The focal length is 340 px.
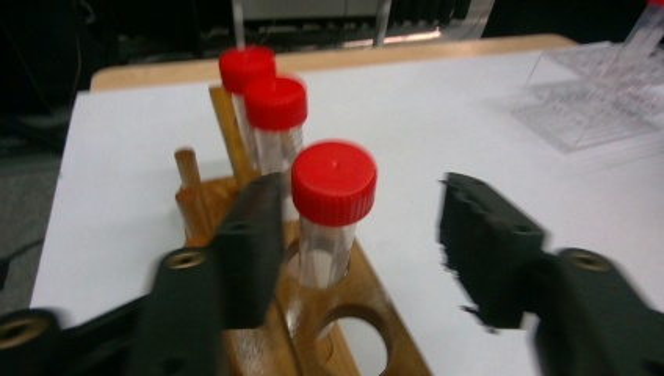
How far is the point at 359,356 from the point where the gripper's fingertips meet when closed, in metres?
0.104

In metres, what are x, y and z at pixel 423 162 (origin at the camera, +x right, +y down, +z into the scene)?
(0.082, -0.024, 0.305)

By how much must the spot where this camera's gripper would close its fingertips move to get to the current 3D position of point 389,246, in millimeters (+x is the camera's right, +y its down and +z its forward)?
(29, 32, 119)

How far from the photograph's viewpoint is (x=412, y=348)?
0.099 m

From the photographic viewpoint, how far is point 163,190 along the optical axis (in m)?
0.252

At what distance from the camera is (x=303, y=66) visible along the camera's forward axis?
0.465m

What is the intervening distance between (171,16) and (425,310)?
1.701m

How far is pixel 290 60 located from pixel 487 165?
30.5 centimetres

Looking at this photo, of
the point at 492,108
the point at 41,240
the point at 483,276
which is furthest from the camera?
the point at 41,240

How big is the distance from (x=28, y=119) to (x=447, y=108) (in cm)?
137.4

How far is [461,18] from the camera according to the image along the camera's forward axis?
249.2 centimetres

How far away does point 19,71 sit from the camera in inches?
40.49

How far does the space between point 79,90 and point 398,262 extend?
55.84 inches

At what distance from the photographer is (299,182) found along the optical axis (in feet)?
0.250

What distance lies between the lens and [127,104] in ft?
1.077

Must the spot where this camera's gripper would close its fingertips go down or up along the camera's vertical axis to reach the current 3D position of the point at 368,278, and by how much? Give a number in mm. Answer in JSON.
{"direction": "down", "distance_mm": 23}

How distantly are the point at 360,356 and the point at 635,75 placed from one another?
0.358 metres

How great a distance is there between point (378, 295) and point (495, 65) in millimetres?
477

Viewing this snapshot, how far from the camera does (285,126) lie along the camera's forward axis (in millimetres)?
110

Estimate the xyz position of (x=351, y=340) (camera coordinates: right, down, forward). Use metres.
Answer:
(0.011, 0.082, 0.184)

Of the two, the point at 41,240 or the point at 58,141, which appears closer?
the point at 41,240

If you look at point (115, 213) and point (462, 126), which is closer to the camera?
point (115, 213)

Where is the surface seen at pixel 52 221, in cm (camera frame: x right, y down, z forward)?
(-18.6, 2.2, 22.4)

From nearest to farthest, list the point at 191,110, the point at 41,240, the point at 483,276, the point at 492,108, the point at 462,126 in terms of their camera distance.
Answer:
the point at 483,276
the point at 191,110
the point at 462,126
the point at 492,108
the point at 41,240

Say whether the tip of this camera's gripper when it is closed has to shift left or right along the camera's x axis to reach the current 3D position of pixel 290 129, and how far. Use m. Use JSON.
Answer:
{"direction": "left", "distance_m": 0.023}

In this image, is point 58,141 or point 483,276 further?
point 58,141

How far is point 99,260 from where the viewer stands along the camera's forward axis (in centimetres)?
20.6
